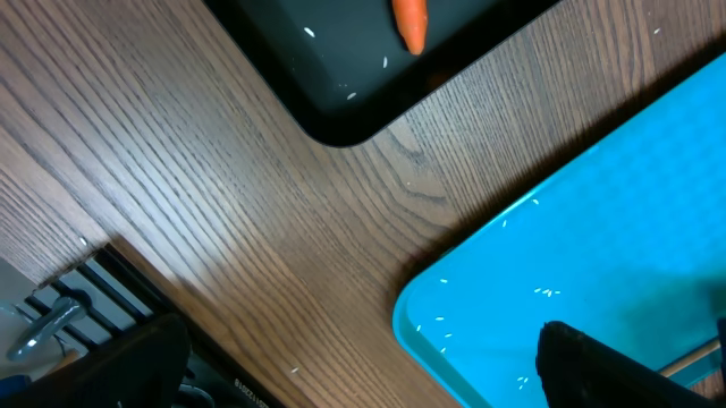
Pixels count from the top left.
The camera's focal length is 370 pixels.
> How far does the carrot sit from the gripper fingertips?
0.164 metres
> To point my fingers straight at the black tray at (315, 68), up or down in my image?
Up
> How far should the hand move laterally to line up with the black tray at (315, 68)?
Left 0.027 metres
> What's the approach-axis offset to the black tray at (315, 68) from the fingertips?
0.151 metres
